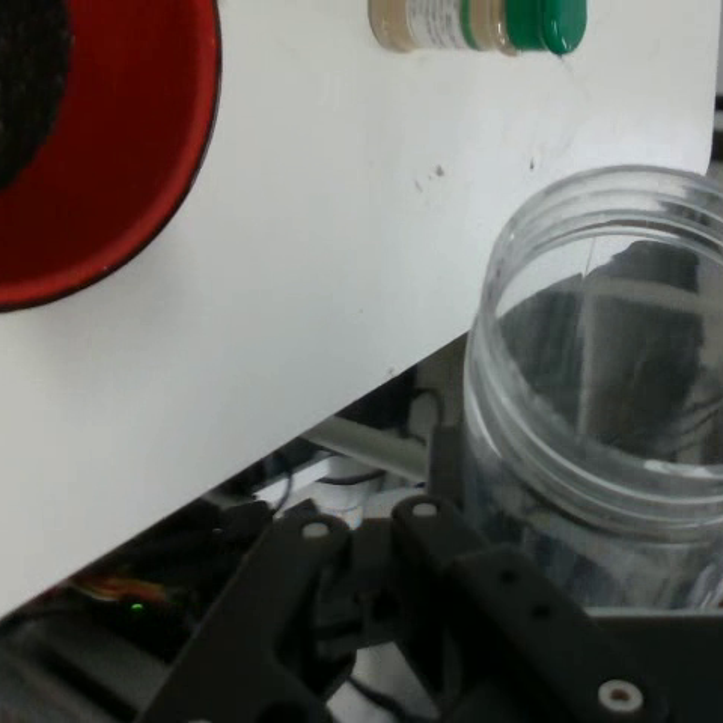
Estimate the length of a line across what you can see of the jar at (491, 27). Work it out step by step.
Physical span ≈ 10.5 cm
Opposite edges: (372, 27), (585, 27)
Span in the image = 585 − 372 = 213 px
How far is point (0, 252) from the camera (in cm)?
28.2
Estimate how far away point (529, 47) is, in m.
0.410
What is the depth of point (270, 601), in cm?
12.0
